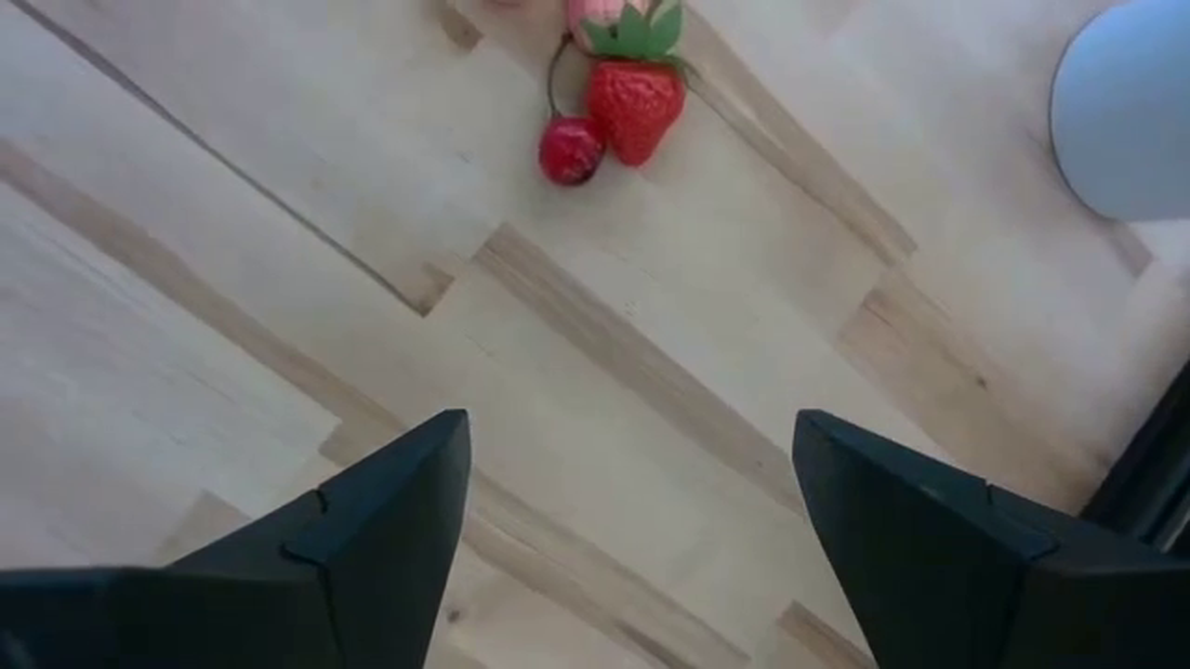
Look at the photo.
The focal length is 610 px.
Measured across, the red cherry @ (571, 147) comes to 21 mm.
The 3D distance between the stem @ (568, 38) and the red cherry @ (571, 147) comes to 44 mm.
